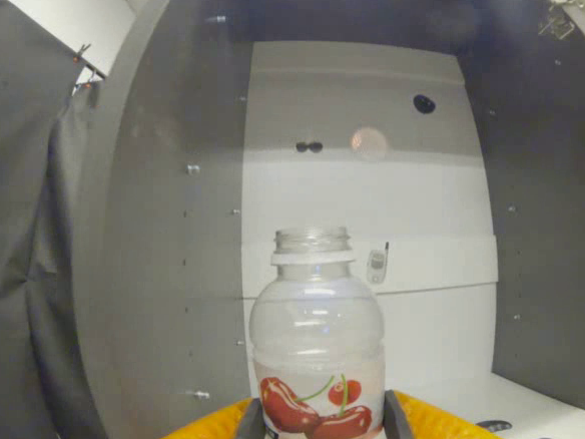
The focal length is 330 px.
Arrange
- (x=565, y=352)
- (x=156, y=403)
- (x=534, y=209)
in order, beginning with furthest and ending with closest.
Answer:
(x=534, y=209) → (x=565, y=352) → (x=156, y=403)

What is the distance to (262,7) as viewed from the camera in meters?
0.369

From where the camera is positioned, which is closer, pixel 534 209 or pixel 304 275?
pixel 304 275

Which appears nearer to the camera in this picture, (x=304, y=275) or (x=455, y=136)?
(x=304, y=275)

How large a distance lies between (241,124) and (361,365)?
365 millimetres

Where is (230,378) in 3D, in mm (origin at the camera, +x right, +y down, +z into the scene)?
(-63, 177, 277)

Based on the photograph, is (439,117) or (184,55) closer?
(184,55)

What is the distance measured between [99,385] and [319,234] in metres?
0.117

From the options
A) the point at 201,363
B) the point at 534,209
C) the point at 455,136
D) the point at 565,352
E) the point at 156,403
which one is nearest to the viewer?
the point at 156,403

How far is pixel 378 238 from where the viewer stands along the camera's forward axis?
0.405 metres

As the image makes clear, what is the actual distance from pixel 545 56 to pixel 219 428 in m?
0.482

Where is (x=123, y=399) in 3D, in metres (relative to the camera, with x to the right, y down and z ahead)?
(-0.067, 0.077, 0.092)

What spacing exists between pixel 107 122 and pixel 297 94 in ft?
1.280

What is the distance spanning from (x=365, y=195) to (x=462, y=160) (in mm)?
175

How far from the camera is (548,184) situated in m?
0.286

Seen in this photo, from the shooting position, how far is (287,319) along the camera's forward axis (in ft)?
0.417

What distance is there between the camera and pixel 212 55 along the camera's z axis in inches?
9.25

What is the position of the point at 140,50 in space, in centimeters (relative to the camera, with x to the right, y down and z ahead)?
(-6.9, -8.5, 11.2)

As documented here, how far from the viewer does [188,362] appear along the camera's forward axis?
0.174 m

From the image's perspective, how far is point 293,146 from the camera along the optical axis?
42.9 cm

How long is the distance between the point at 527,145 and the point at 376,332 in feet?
1.189

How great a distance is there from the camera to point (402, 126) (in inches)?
17.35

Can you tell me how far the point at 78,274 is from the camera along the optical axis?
0.095 m
